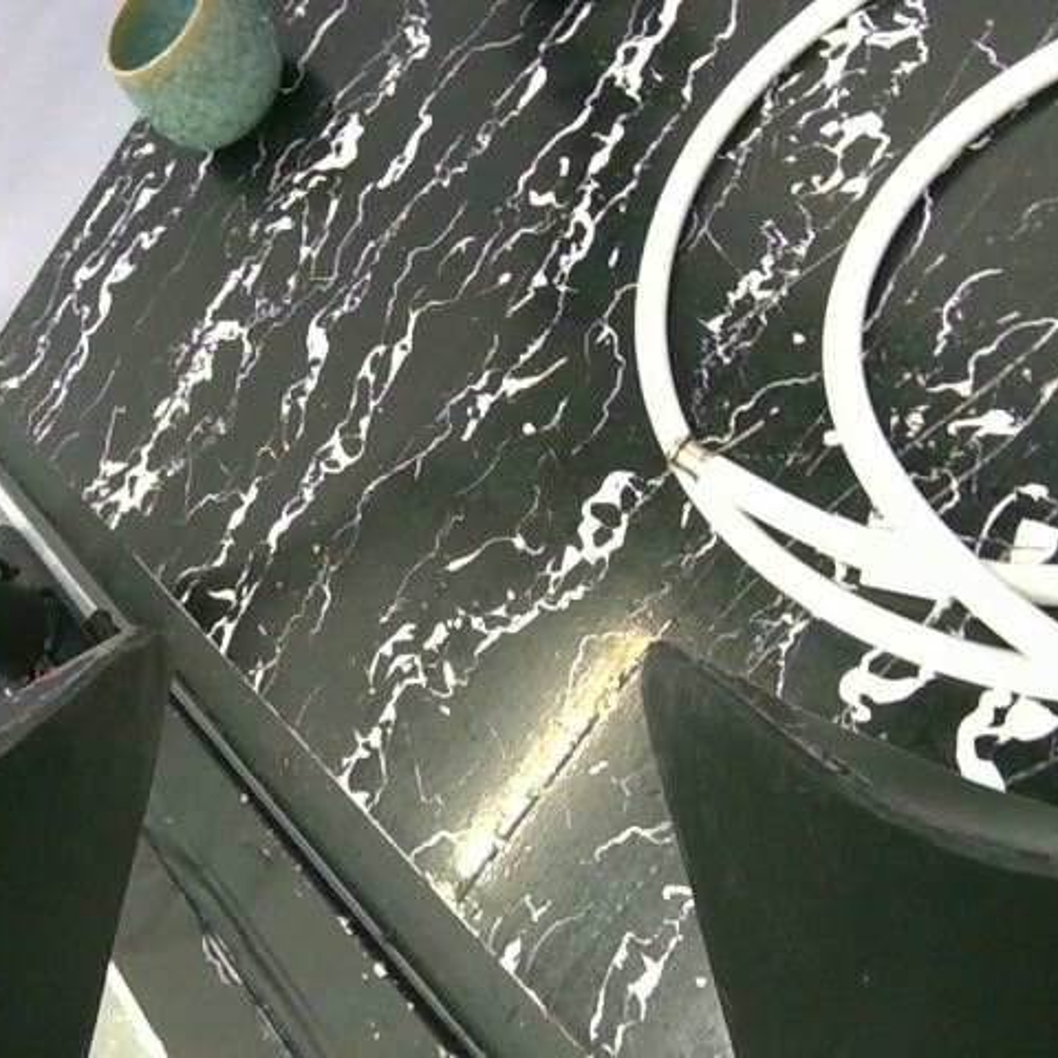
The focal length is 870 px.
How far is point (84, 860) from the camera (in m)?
0.114
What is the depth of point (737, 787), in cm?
10.1
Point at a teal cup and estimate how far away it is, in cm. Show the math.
Pixel: (199, 65)
Edges: (115, 74), (281, 74)
Size in pixels = 281 - 115 = 166 px
Physical size ≈ 10.7 cm
Depth = focal length × physical size / size in pixels = 870 × 10.7 / 166 = 56.1 cm
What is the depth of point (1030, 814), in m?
0.071
